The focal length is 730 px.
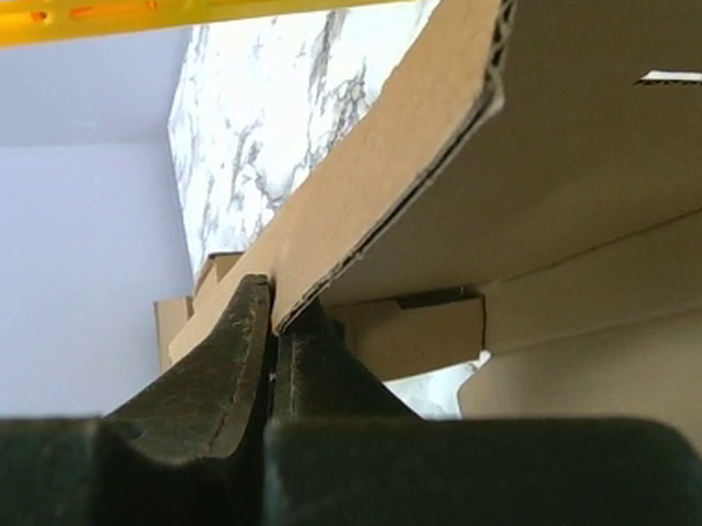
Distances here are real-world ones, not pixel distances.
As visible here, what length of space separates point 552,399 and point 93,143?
0.790 m

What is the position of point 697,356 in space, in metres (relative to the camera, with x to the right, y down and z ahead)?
(0.095, 0.026, 0.208)

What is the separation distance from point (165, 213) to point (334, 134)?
526mm

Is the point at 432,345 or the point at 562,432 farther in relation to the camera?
the point at 432,345

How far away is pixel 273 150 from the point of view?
1.808 ft

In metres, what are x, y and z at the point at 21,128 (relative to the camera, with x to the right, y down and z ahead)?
(-0.397, -0.161, 0.844)

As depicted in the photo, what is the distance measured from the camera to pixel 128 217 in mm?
895

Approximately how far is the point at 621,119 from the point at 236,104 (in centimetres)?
53.7

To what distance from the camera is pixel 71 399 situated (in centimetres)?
79.3

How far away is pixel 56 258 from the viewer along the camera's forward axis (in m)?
0.844

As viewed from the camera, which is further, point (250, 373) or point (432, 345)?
point (432, 345)

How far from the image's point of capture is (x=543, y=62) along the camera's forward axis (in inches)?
4.05

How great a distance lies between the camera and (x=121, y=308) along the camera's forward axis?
0.849 meters

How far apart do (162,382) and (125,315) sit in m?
0.795

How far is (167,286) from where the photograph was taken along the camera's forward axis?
88.1 centimetres

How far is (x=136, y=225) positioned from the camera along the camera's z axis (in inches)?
35.26

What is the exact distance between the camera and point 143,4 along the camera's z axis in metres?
0.251

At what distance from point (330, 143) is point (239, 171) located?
0.680ft

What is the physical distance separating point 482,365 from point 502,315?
4.4 cm

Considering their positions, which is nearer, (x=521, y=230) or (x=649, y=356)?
(x=521, y=230)

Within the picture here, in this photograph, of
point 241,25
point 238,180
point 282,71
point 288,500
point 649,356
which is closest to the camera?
point 288,500

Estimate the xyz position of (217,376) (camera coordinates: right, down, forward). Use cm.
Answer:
(-1.7, 1.5, 9.5)

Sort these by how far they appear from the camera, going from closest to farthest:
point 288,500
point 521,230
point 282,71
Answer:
point 288,500 → point 521,230 → point 282,71
